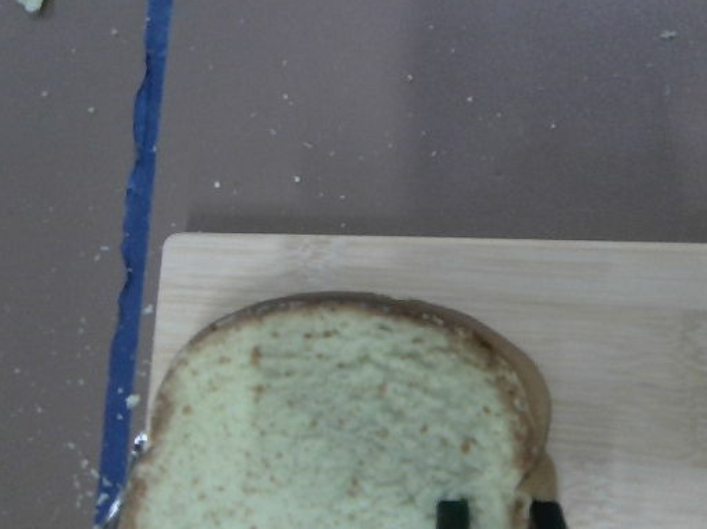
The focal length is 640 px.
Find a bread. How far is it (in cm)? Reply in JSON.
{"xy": [321, 410], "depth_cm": 15.7}
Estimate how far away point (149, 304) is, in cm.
21.4
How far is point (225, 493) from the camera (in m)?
0.157
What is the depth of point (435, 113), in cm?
20.2
